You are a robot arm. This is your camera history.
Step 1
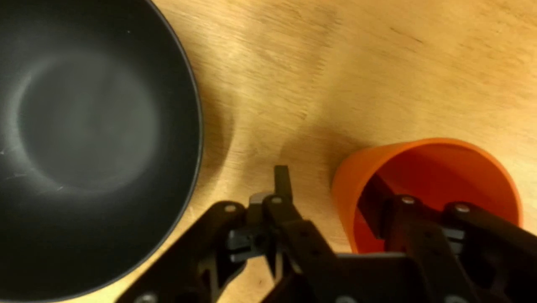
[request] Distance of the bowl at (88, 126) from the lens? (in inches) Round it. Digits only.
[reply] 8
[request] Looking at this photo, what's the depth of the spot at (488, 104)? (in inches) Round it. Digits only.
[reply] 9
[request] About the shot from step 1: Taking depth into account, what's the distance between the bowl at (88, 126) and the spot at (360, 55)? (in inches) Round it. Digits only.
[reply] 8
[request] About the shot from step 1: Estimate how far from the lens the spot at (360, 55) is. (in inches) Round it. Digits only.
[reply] 8
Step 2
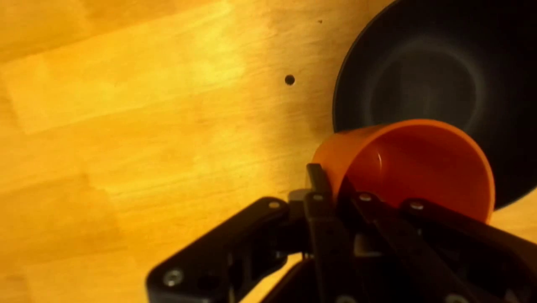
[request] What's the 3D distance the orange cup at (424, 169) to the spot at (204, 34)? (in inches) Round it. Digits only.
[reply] 9
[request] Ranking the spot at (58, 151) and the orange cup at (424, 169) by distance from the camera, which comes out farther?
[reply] spot at (58, 151)
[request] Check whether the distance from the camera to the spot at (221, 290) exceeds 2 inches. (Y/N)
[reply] Y
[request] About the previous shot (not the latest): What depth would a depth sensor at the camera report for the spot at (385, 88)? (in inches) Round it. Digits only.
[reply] 9
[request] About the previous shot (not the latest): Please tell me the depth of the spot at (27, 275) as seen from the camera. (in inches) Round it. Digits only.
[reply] 7
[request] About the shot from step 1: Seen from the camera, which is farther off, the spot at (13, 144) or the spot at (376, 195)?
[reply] spot at (13, 144)
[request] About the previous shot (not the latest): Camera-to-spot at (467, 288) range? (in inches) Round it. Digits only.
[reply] 3
